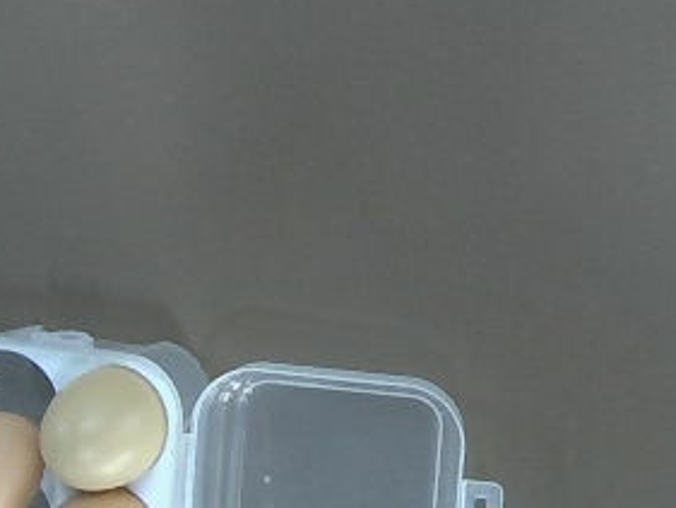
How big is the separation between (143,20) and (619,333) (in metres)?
0.219

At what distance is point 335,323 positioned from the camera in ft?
1.425

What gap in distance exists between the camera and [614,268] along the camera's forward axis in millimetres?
404

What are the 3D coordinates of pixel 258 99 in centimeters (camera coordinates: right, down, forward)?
(-3.0, -5.9, 43.2)

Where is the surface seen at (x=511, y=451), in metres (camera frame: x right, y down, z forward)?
(0.066, 0.075, 0.422)

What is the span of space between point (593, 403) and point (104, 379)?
180 millimetres

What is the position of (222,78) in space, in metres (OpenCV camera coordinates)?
(-0.044, -0.068, 0.434)

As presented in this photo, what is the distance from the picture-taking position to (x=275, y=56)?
0.428 meters

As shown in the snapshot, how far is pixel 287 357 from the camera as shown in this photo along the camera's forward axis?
44.1 centimetres

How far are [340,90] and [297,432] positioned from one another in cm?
13.4

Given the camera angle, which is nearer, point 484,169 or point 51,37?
point 484,169

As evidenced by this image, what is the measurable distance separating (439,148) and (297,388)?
0.109 metres

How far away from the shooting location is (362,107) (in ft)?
1.383

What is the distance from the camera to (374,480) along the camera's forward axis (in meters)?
0.435

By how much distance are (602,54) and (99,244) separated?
211 millimetres

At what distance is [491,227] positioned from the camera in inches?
16.30

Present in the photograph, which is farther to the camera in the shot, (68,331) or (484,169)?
(68,331)

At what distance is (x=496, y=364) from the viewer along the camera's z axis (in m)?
0.420

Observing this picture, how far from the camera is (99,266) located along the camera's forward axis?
1.499 ft

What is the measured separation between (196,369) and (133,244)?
0.056 m
